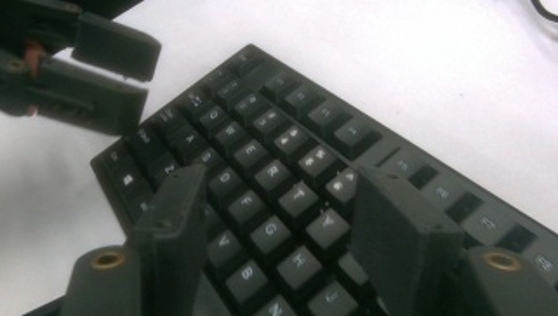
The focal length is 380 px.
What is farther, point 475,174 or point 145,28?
point 145,28

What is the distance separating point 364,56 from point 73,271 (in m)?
0.220

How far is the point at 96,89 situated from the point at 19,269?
130 millimetres

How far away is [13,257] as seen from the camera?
20.6 cm

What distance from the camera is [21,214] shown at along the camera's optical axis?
0.227 meters

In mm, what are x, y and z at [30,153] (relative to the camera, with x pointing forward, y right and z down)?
(263, -184, -3)

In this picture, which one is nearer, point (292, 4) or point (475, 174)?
point (475, 174)

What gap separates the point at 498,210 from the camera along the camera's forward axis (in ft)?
0.460

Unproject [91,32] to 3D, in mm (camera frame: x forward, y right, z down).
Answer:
(183, -94, -63)

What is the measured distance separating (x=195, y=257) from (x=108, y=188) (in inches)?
5.65

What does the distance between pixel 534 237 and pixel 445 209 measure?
0.091 ft

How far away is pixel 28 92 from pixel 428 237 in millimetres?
147

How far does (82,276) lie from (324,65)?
214mm

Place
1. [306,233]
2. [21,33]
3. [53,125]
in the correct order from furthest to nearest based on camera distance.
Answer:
[53,125], [21,33], [306,233]

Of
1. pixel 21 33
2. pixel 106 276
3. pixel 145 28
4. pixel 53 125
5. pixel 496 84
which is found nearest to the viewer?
pixel 106 276

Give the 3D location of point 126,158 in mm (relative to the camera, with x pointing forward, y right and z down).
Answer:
(209, -88, 1)

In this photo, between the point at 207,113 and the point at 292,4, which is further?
the point at 292,4

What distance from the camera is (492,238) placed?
134 mm

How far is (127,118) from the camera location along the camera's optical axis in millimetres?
153

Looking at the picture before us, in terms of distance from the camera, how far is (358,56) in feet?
0.806

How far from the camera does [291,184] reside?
171 mm

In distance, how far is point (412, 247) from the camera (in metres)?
0.075

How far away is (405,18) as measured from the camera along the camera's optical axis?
0.849 ft
